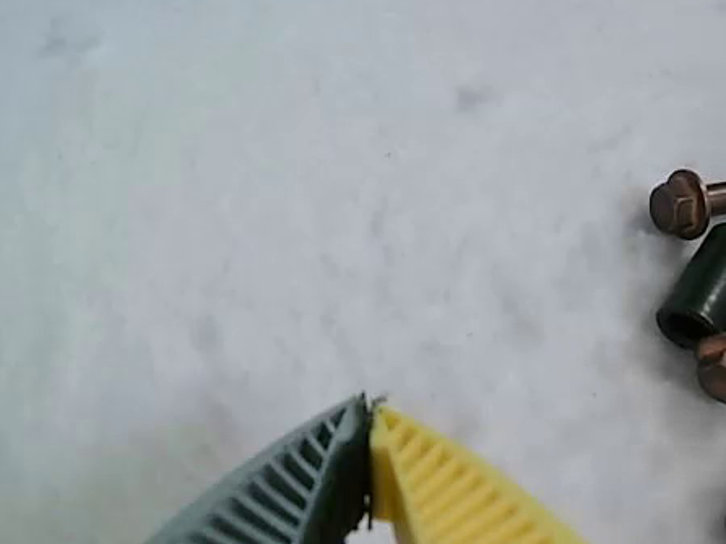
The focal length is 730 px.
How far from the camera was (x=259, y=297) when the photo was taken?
208 millimetres

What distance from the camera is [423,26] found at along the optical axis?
0.258 metres

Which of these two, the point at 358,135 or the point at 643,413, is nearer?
the point at 643,413

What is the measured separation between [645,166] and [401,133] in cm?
7.6

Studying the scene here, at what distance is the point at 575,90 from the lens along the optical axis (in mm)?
234

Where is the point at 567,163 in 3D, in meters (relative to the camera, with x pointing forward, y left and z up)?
(0.220, -0.063, 0.033)

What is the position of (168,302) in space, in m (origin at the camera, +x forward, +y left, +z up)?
(0.212, 0.055, -0.009)

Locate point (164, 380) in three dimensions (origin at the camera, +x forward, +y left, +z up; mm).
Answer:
(199, 52, -29)

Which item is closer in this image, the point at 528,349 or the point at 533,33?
the point at 528,349

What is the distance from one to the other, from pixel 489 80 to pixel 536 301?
0.277 feet

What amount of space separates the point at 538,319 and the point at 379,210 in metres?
0.058

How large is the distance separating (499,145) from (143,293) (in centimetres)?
11.5

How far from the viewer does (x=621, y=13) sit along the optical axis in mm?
249

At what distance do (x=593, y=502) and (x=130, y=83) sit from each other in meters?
0.204

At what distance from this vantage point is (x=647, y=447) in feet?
0.571

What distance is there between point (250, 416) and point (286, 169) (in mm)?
80

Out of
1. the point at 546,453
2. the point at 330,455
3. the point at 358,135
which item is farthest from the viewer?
the point at 358,135

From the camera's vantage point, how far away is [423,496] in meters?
0.110

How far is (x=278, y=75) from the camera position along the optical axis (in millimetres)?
254

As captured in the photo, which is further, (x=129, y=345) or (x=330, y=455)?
(x=129, y=345)

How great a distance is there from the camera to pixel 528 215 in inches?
8.34

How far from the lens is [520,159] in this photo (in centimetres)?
22.3

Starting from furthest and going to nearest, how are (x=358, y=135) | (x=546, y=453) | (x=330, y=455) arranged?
(x=358, y=135), (x=546, y=453), (x=330, y=455)
